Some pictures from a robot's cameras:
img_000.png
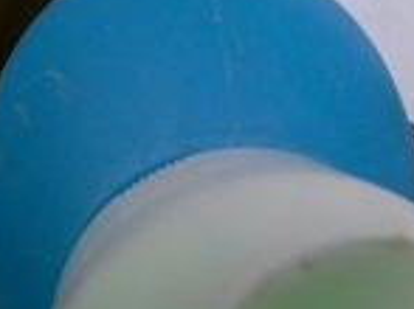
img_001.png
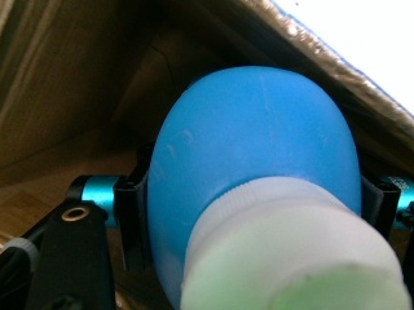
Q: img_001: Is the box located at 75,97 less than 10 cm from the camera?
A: No.
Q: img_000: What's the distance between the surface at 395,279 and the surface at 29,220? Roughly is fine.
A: Roughly 5 cm.
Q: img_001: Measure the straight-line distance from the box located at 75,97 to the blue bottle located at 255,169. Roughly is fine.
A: ~11 cm
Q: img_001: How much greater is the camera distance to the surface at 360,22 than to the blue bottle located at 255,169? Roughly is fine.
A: 14 cm.
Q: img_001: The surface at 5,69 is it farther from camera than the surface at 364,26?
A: No.
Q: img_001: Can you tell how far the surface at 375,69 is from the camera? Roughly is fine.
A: Somewhere near 22 cm.
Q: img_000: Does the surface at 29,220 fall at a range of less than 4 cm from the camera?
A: No.
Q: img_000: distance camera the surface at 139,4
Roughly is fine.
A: 10 cm or so.
